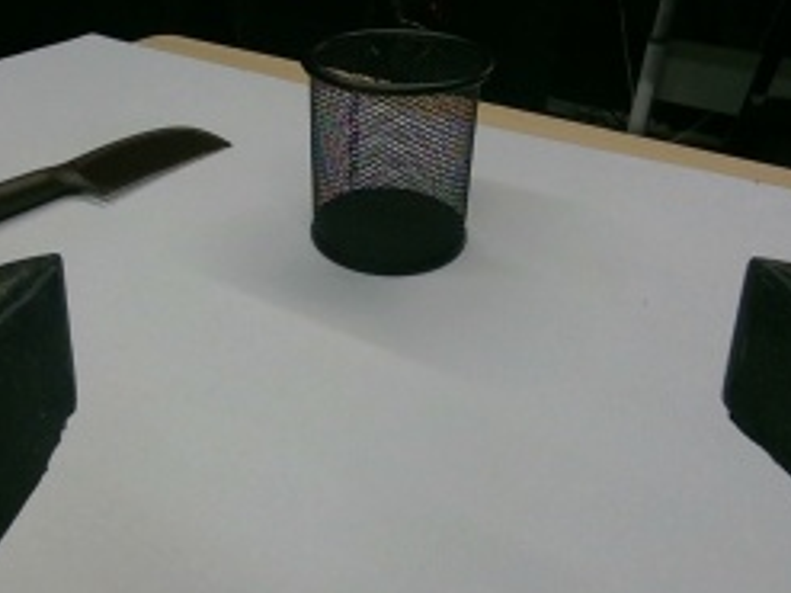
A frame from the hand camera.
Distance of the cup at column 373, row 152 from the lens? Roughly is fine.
Approximately 31 cm.
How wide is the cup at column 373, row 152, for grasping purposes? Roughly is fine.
Approximately 8 cm.
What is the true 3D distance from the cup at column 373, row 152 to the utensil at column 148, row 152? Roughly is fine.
Approximately 20 cm.
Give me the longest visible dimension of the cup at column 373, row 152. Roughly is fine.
Approximately 13 cm.
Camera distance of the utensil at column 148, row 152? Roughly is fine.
Approximately 46 cm.
